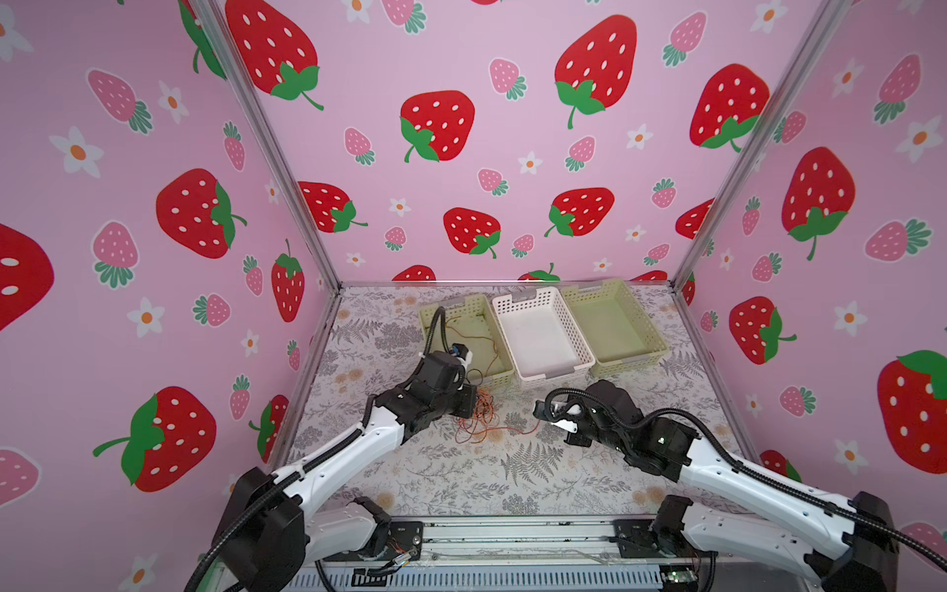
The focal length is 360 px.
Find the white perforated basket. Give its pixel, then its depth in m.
(538, 333), 1.090 m
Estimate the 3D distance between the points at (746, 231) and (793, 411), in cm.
46.4
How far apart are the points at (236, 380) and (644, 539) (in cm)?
93.5
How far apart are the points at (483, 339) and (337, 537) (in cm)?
63.9
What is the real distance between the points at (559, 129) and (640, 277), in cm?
60.8
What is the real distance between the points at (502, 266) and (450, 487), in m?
0.704
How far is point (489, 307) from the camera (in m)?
1.066
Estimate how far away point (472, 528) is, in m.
0.783
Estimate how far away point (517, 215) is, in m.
1.080
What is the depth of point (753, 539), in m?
0.540
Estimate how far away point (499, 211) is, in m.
1.064
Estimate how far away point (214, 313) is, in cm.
72.7
